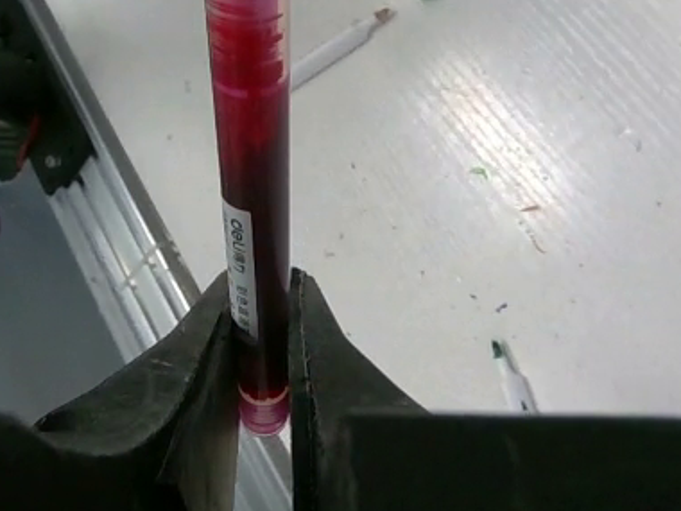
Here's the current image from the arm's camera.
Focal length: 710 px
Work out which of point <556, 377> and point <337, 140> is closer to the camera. Point <556, 377>.
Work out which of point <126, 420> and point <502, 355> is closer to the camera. Point <126, 420>.
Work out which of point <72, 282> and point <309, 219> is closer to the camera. Point <309, 219>.
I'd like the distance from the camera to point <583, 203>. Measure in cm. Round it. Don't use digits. Thirty-four centimetres.
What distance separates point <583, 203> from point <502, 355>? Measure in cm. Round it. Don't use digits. Nine centimetres.
